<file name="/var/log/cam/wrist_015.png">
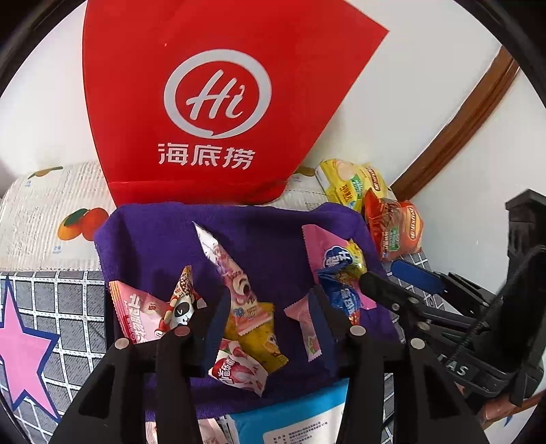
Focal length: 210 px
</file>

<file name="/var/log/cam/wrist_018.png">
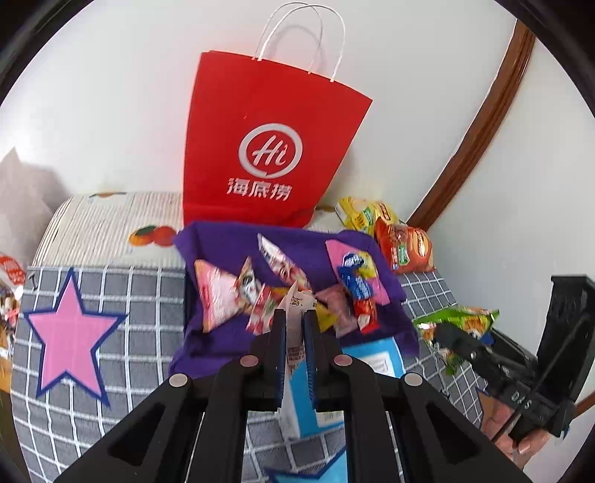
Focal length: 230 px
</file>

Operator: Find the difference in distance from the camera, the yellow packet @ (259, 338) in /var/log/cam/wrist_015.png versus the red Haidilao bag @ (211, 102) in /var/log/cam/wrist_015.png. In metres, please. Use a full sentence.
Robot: The distance from the camera to the yellow packet @ (259, 338) in /var/log/cam/wrist_015.png exceeds that to the red Haidilao bag @ (211, 102) in /var/log/cam/wrist_015.png by 0.024 meters.
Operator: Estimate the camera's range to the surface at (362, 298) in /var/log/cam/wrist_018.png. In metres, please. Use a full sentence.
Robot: Looking through the camera, the surface at (362, 298) in /var/log/cam/wrist_018.png is about 0.311 meters away.
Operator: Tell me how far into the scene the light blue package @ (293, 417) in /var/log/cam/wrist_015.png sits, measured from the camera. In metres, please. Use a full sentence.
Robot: From the lens, the light blue package @ (293, 417) in /var/log/cam/wrist_015.png is about 0.124 meters away.
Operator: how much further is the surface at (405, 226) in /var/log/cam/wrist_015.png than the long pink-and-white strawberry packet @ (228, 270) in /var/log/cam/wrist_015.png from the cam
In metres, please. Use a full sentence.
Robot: The surface at (405, 226) in /var/log/cam/wrist_015.png sits deeper in the scene than the long pink-and-white strawberry packet @ (228, 270) in /var/log/cam/wrist_015.png, by 0.139 meters.
